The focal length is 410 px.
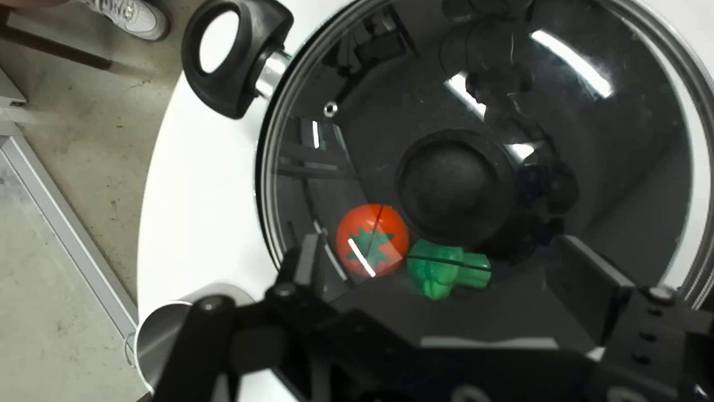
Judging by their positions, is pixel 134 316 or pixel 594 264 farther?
pixel 134 316

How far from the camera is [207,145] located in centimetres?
39.7

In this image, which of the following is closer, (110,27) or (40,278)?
(110,27)

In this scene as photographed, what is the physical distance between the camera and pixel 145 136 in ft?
4.128

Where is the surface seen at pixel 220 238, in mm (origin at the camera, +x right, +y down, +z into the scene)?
(-134, 37, 402)

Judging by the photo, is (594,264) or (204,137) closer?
(594,264)

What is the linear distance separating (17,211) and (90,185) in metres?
0.306

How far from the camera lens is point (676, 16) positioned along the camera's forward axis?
29.2cm

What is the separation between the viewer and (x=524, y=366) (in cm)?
9.1

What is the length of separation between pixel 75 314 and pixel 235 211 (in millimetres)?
1332

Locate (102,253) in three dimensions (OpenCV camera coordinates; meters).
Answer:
(-0.839, 0.173, 1.349)

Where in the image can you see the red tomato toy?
(373, 240)

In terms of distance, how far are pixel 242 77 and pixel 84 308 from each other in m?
1.449

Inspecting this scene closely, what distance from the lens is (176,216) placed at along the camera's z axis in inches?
16.21

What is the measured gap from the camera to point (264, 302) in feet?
0.377

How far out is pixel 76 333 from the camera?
1381 millimetres

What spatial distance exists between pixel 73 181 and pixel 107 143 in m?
0.193

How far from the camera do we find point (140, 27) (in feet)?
3.822
